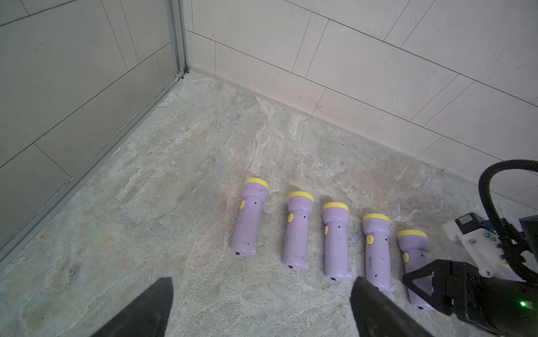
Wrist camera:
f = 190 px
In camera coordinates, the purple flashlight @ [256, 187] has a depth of 32.0 centimetres.
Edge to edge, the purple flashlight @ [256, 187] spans 3.5 centimetres.
